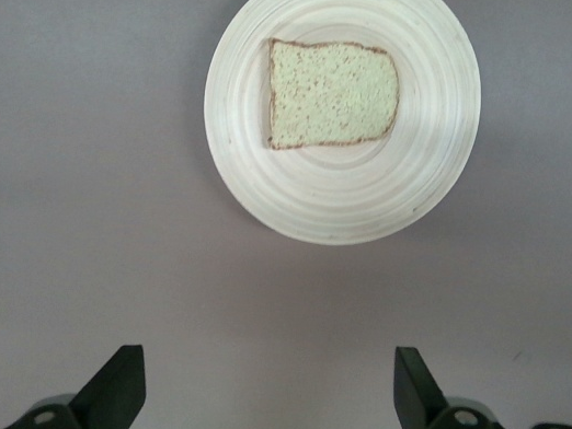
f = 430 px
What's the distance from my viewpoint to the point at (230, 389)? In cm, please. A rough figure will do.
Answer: 60
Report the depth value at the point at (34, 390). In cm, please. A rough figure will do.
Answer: 58
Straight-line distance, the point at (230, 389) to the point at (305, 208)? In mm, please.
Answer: 290
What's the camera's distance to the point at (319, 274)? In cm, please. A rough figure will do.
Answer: 56
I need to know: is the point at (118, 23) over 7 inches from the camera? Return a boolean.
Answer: True
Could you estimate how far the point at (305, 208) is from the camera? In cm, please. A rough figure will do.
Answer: 51
